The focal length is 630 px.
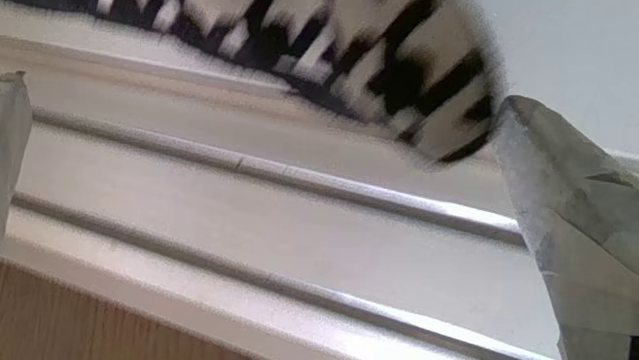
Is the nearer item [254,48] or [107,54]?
[254,48]

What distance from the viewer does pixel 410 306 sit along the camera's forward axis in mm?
239

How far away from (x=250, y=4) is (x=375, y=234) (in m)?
0.13

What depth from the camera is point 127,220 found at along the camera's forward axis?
10.44 inches

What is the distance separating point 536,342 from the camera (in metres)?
0.23

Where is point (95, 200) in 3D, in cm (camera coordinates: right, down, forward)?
(-9.9, 1.0, 26.8)

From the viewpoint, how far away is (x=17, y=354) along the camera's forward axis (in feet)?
1.19

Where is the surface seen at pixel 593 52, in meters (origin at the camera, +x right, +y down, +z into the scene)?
(0.087, -0.042, 0.217)

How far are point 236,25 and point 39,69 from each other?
0.596 feet

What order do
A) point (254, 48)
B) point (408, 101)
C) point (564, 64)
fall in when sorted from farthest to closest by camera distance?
point (564, 64)
point (254, 48)
point (408, 101)

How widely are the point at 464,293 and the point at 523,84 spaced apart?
75 millimetres

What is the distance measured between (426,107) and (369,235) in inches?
5.27

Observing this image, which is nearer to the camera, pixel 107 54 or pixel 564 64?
pixel 564 64

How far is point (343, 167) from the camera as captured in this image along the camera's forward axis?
0.24 m

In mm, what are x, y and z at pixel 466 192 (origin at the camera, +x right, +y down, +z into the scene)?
(50, 4, 232)

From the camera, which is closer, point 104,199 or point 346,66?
point 346,66

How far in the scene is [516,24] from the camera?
0.22 meters

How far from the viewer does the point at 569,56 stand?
219mm

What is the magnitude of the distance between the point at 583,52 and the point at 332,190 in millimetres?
96

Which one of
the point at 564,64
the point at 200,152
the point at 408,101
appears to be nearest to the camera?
the point at 408,101

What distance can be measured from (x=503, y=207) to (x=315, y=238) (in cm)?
6.7

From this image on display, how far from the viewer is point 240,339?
26.1 cm

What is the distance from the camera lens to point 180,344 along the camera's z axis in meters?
0.34
